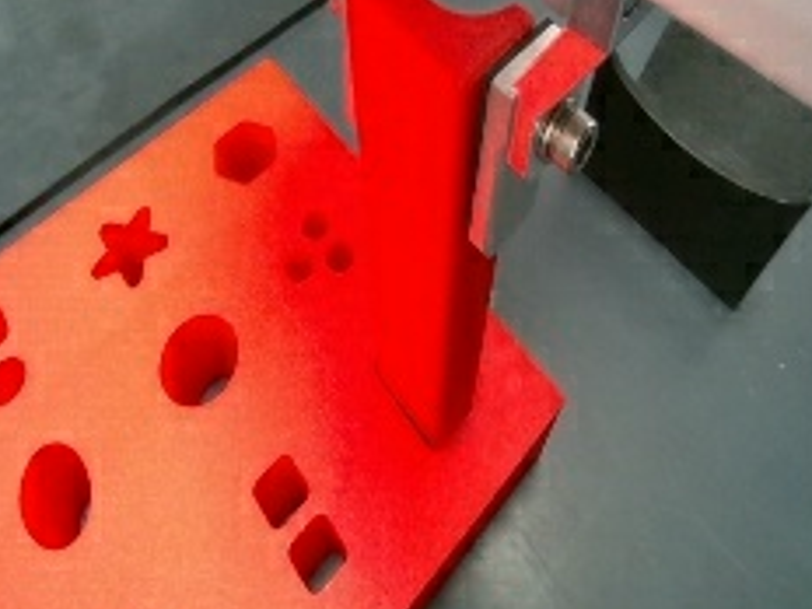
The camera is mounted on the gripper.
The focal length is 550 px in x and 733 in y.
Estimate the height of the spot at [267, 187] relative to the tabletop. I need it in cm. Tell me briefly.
Its height is 4.9 centimetres.
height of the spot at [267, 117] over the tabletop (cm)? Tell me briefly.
Its height is 5.0 centimetres.
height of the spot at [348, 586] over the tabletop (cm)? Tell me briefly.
It's 5.0 centimetres up.
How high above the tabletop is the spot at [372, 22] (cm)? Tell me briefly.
It's 18.9 centimetres up.
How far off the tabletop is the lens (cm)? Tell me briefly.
It's 27.5 centimetres up.
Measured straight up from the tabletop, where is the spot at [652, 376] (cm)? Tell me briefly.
Its height is 0.0 centimetres.
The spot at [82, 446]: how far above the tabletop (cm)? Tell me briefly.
It's 4.9 centimetres up.
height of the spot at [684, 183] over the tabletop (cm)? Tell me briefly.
It's 4.0 centimetres up.
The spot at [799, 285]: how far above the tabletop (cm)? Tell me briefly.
Its height is 0.0 centimetres.
